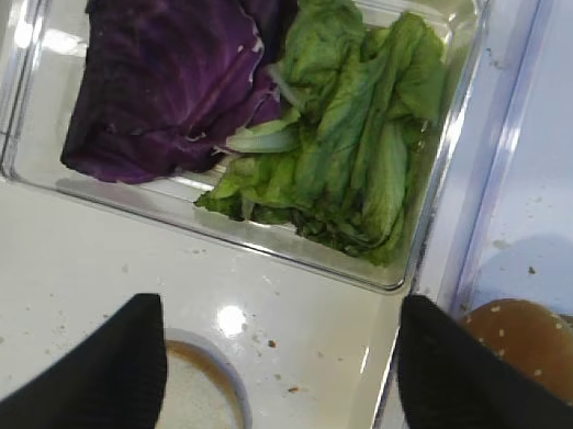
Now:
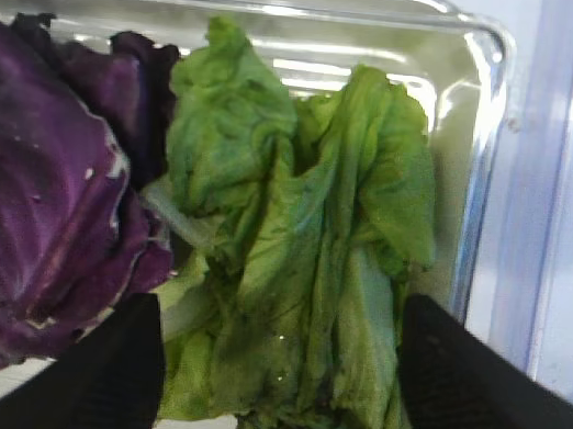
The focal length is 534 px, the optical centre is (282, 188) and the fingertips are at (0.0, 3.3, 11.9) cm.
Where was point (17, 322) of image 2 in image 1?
[177, 138]
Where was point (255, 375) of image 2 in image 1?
[319, 183]
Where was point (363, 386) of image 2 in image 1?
[382, 206]
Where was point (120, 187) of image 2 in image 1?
[257, 58]
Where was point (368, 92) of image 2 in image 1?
[410, 26]
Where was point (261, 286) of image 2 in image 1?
[332, 126]
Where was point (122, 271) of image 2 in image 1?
[249, 111]
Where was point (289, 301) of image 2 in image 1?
[345, 142]
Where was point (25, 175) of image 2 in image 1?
[199, 47]
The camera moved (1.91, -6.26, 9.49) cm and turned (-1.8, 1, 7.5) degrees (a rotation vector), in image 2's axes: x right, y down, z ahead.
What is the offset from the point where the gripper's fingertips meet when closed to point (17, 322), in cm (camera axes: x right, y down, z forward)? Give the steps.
In image 1: (177, 138)
Lens distortion: small
With the camera's turn undone = (177, 138) rotated by (1.8, -1, -7.5) degrees = (160, 136)
Shift in y = 136 - 322 = -186 px
Pixels from centre = 136 - 188 = -52 px
Depth = (focal length * move down - pixels from centre * move ahead) / shift = (534 * (-6.26) - (-52) * 9.49) / (-186) = (-3342.84 - (-493.48)) / (-186) = -2849.36 / (-186) = 15.3 cm
Right of the camera = (x - centre x) * depth / focal length = (17 - 282) * 15.3 / 534 = -7.6 cm
Down from the camera = (y - centre y) * depth / focal length = (322 - 188) * 15.3 / 534 = 3.8 cm
From the fingertips = (right, down, depth) - fingertips = (-7.6, 3.8, 15.3) - (0.0, 3.3, 11.9) = (-7.6, 0.5, 3.4) cm
Between the fingers? no
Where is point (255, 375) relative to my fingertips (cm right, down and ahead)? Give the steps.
In image 1: (319, 183)
Lens distortion: small
With the camera's turn undone = (319, 183) rotated by (1.8, -1, -7.5) degrees = (308, 162)
Shift in y = 162 - 375 = -213 px
Pixels from centre = 162 - 188 = -26 px
Depth = (focal length * move down - pixels from centre * move ahead) / shift = (534 * (-6.26) - (-26) * 9.49) / (-213) = (-3342.84 - (-246.74)) / (-213) = -3096.1 / (-213) = 14.5 cm
Right of the camera = (x - centre x) * depth / focal length = (255 - 282) * 14.5 / 534 = -0.7 cm
Down from the camera = (y - centre y) * depth / focal length = (375 - 188) * 14.5 / 534 = 5.1 cm
From the fingertips = (right, down, depth) - fingertips = (-0.7, 5.1, 14.5) - (0.0, 3.3, 11.9) = (-0.7, 1.8, 2.6) cm
Between the fingers? no
